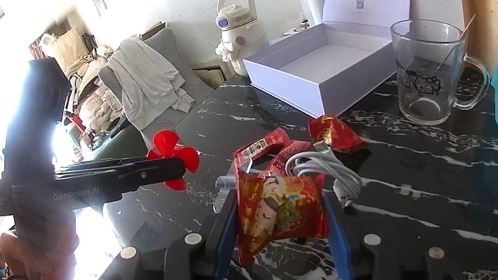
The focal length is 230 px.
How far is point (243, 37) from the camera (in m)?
0.416
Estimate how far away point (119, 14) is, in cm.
123.7
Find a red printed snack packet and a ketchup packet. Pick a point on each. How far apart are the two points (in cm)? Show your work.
Red printed snack packet: at (328, 130), depth ≈ 23.9 cm
Ketchup packet: at (275, 168), depth ≈ 24.1 cm
Difference in the image plane ≈ 7.0 cm
Depth difference = 24.1 - 23.9 = 0.2 cm
Distance = √(difference in the image plane² + depth difference²) = √(7.0² + 0.2²) = 7.0 cm
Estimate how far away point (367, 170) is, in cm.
21.7
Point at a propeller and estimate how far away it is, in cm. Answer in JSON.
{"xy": [165, 140], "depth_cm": 17.4}
